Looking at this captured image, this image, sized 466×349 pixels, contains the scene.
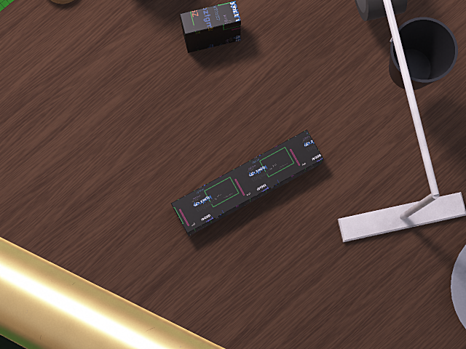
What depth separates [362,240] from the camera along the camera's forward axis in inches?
51.29

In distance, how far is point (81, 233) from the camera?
130.4 cm

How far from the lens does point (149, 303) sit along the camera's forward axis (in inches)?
50.84

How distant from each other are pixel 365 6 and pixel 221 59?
0.198 m

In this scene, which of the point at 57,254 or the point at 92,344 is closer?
the point at 92,344

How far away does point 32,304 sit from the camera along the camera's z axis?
0.661 meters

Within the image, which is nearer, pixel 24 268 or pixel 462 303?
pixel 24 268

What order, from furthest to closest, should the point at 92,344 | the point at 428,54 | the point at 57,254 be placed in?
1. the point at 57,254
2. the point at 428,54
3. the point at 92,344

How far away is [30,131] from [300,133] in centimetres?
34.7

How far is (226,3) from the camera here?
1259 millimetres

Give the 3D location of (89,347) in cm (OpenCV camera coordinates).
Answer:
(-9.0, 10.9, 64.3)

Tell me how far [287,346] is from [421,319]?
171 millimetres

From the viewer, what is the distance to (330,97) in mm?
1330

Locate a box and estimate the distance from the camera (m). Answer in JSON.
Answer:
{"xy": [211, 26], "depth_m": 1.255}

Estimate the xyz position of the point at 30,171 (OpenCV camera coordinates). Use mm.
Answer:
(-260, -3, 1316)

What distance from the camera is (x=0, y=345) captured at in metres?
1.690

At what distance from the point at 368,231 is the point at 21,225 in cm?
44.0

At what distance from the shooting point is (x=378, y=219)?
1.295 m
